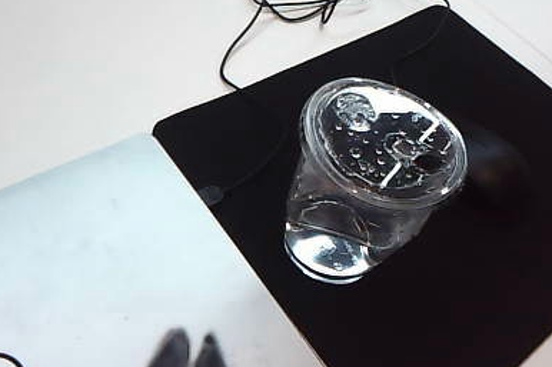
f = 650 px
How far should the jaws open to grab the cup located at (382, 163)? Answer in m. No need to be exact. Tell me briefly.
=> The estimated width of the cup located at (382, 163) is 0.09m.
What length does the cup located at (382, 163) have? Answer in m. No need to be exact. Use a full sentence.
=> The overall length of the cup located at (382, 163) works out to 0.13m.
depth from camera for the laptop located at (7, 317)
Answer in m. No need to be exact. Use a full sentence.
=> Looking through the camera, the laptop located at (7, 317) is about 0.37m away.
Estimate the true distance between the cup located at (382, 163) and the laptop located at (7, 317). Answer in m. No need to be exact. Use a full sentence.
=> Taking depth into account, the cup located at (382, 163) and the laptop located at (7, 317) are 0.23m apart.
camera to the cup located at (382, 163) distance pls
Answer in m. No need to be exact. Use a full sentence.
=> In this image, the depth of the cup located at (382, 163) is roughly 0.36m.
